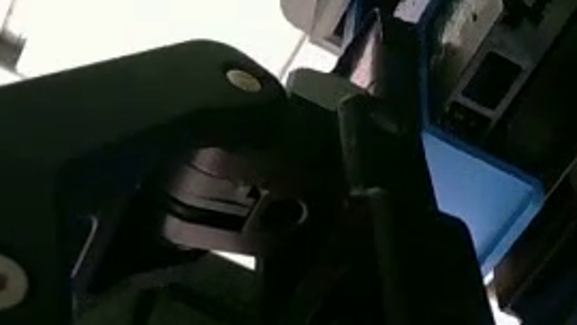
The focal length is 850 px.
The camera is 260 mm above the table.
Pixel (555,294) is 164 mm above the table.
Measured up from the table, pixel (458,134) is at 157 mm.
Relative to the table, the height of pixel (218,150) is 174 mm.
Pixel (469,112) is 156 mm above the table.
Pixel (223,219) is 173 mm above the table.
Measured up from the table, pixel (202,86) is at 169 mm.
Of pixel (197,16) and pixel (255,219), pixel (255,219) is higher.
